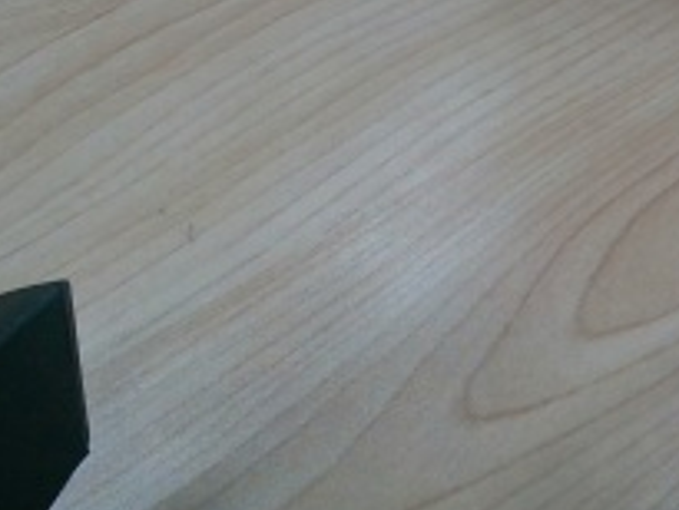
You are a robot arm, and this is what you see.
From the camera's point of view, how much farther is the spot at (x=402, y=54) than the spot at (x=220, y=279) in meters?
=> 0.040
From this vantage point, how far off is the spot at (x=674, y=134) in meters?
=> 0.163
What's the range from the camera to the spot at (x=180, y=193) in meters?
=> 0.148
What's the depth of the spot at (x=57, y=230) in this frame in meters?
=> 0.142
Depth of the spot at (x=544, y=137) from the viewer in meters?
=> 0.161
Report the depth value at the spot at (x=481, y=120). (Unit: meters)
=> 0.163
